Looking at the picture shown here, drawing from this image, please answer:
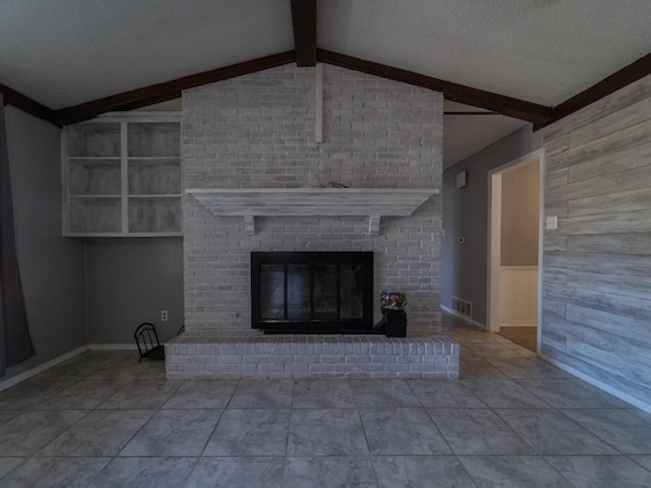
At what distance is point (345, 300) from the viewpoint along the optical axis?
114 inches

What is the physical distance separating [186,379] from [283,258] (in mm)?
1300

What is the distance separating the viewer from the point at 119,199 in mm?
3111

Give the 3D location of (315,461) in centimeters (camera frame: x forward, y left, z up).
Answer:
(159, 5, -112)

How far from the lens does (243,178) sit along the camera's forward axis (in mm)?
2849

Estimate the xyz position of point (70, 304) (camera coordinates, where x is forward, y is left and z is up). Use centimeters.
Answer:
(298, 255, -60)

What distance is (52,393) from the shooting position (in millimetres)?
2261

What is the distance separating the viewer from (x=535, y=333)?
3.93 metres

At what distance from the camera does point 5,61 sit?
82.6 inches

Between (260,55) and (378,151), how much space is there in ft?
4.47

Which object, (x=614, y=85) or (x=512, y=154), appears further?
(x=512, y=154)

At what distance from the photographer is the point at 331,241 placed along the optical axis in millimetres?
2915

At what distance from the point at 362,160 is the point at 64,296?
10.4ft

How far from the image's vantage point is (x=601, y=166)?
2.45m

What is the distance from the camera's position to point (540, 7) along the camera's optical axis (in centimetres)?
187

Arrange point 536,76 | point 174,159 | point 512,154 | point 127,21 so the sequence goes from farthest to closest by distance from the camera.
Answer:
point 512,154
point 174,159
point 536,76
point 127,21

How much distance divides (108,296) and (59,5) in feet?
8.39

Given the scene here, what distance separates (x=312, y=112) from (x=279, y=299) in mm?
1770

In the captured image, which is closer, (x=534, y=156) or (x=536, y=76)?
(x=536, y=76)

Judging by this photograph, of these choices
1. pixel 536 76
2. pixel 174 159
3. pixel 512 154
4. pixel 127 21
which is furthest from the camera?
pixel 512 154

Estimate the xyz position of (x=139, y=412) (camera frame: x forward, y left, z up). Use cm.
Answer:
(202, 125, -113)

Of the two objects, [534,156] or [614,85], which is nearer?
[614,85]

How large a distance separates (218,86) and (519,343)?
4.15 metres
